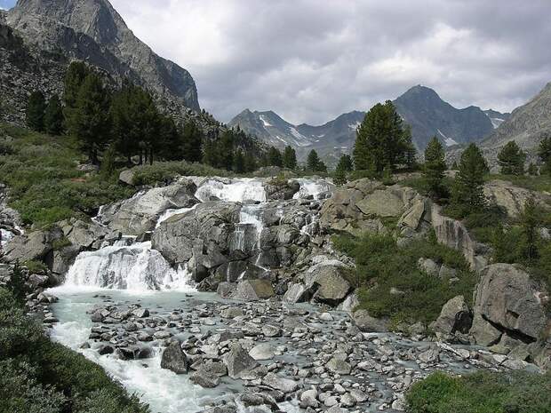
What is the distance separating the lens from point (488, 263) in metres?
28.4

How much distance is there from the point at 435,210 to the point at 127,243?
2675 centimetres

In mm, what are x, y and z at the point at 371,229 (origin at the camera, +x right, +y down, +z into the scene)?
(8225, 1989, 35844)

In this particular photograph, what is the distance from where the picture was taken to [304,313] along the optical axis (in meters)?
26.5

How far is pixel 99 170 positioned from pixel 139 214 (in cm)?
1682

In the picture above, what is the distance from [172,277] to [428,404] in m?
24.8

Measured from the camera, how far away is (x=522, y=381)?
1401 cm

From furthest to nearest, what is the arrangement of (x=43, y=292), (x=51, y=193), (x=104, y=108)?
(x=104, y=108)
(x=51, y=193)
(x=43, y=292)

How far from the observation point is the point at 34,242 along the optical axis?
1344 inches

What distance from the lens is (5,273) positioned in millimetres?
29125

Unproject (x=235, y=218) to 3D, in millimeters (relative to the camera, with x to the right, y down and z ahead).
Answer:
(-3806, 1171, 39188)

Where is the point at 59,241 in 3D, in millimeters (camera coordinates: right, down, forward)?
(-18258, 2924, 35125)

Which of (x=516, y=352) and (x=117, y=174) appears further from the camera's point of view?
(x=117, y=174)

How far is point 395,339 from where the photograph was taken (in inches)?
888

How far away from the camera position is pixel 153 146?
67.1 m

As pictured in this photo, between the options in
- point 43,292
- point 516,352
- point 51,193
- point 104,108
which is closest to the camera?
point 516,352

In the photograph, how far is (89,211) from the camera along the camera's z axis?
45.1 metres

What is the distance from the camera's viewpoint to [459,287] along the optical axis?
86.9ft

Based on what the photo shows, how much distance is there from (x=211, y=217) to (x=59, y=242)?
12.7 m

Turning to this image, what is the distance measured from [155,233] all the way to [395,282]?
21.4 metres

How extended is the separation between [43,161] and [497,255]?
56.1 m

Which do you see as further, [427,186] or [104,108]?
[104,108]
